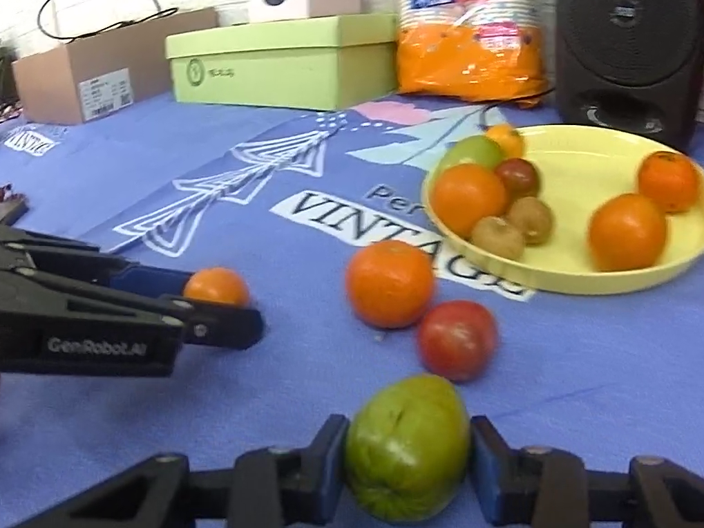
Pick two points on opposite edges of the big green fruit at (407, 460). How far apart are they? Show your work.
True span ≈ 3.6 cm
Edge pixels: (407, 379), (407, 522)
Span in the image = 522 - 379 = 143 px
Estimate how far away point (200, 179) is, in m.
0.39
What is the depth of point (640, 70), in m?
0.35
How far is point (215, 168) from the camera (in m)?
0.40
